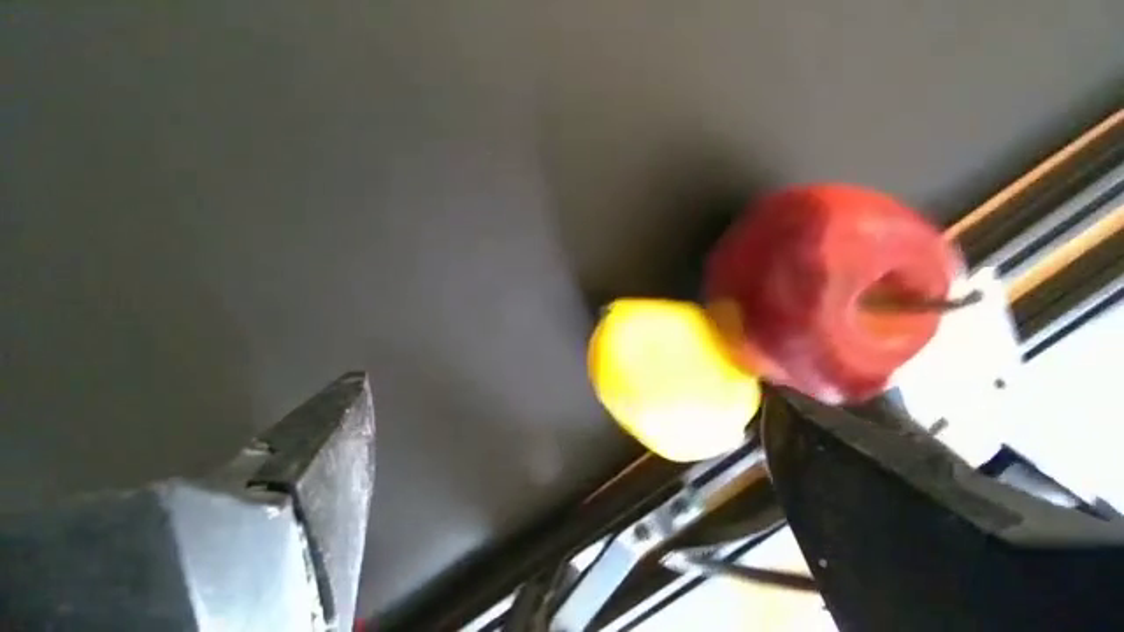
the yellow lemon span across (cm):
4.6
physical length of the yellow lemon (cm):
6.6
the yellow lemon depth (cm):
19.5
the red apple depth from viewpoint (cm):
16.9
the yellow lemon at (x=680, y=397) ↔ the red apple at (x=833, y=253) distance (cm):
6.6
